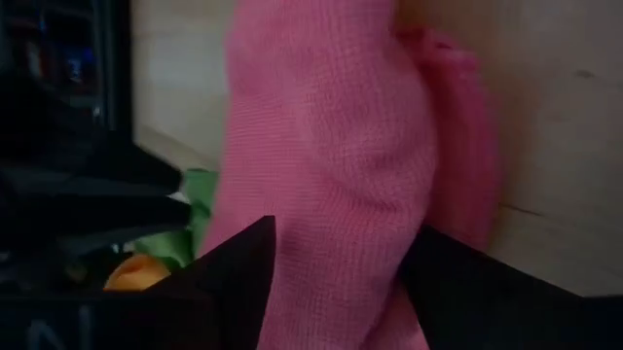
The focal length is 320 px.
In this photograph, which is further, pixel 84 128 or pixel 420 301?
pixel 84 128

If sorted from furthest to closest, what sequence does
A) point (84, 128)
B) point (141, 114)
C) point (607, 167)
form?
point (141, 114) → point (84, 128) → point (607, 167)

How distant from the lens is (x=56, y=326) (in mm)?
34

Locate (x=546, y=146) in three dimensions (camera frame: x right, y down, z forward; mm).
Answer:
(64, -9, 85)

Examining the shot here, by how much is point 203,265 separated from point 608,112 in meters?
0.102

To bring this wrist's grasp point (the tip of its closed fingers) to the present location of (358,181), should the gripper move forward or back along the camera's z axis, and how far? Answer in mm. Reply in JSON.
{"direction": "back", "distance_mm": 19}

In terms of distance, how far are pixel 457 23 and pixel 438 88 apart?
23 mm

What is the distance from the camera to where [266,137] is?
0.413ft

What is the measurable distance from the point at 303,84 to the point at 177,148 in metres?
0.218

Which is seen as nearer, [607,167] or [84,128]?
[607,167]

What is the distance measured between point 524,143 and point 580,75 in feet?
0.068

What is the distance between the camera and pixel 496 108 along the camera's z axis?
0.093m

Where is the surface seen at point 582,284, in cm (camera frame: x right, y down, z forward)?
(7.1, 2.8, 8.2)

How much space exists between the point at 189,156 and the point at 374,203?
211mm

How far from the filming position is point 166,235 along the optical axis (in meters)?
0.227

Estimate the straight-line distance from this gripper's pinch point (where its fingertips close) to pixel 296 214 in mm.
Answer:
17

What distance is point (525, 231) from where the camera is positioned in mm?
91

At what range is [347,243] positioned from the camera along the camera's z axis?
9.5 centimetres

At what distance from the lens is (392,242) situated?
9.0 centimetres

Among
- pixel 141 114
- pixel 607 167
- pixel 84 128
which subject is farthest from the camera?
pixel 141 114

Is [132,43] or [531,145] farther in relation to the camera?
[132,43]

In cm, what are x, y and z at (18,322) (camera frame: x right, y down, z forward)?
(-3.2, 1.6, 3.4)

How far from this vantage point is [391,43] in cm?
8.8

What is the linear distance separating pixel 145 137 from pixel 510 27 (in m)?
0.353

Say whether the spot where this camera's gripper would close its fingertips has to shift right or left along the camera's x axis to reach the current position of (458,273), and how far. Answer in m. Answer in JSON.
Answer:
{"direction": "right", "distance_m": 0.022}

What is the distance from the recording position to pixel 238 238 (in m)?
0.084

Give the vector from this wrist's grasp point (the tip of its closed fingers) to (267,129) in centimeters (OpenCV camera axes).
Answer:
(-2.9, -3.8, 1.6)
